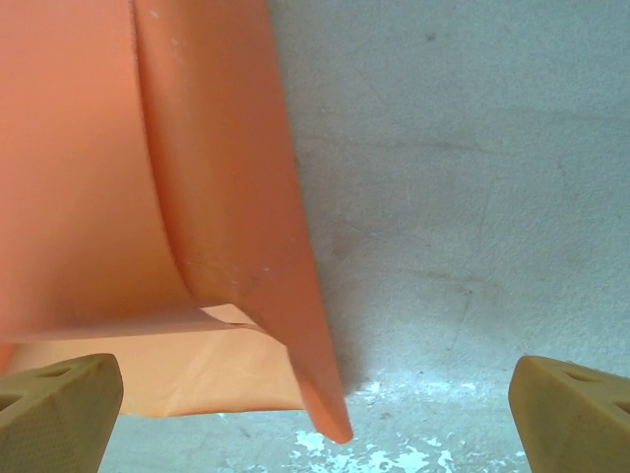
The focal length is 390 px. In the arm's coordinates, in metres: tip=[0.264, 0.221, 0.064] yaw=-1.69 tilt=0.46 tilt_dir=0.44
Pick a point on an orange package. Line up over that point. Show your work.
Orange package: pixel (152, 209)
Spot straight below the gripper: (352, 314)
Error right in the picture ≈ -0.032 m
Error up in the picture ≈ 0.040 m
Picture right, in the arm's axes = (cos(yaw), sin(yaw)) = (cos(-1.69), sin(-1.69)) = (-0.119, -0.993)
Picture up, in the arm's axes = (-sin(yaw), cos(yaw)) = (0.993, -0.119)
Move = error right · picture right + error up · picture up = -0.032 · (-0.119, -0.993) + 0.040 · (0.993, -0.119) = (0.044, 0.027) m
Goal = tip + move = (0.264, 0.221) + (0.044, 0.027) = (0.308, 0.248) m
Distance to move = √(0.044² + 0.027²) = 0.052 m
Lined up to begin with (within 0.02 m)? 0.052 ≥ 0.02, so no
